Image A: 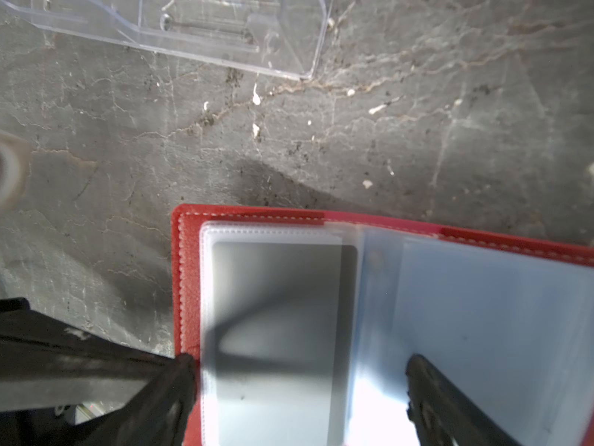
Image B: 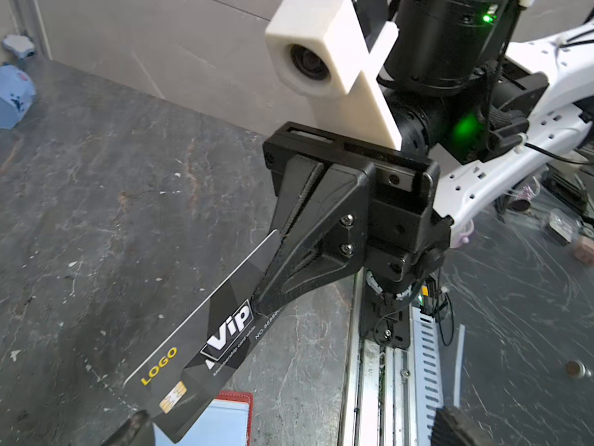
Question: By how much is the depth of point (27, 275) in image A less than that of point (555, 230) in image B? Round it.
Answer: 0.48 meters.

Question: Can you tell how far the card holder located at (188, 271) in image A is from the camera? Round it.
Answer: 0.10 meters.

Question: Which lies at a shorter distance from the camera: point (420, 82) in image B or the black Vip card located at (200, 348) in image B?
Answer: The black Vip card located at (200, 348) in image B.

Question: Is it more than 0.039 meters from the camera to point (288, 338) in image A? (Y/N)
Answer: Y.

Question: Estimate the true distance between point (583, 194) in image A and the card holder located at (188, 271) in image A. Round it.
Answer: 0.13 meters.

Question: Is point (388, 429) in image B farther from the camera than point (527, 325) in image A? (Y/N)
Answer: Y.

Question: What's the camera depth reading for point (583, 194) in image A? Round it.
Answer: 0.07 meters.

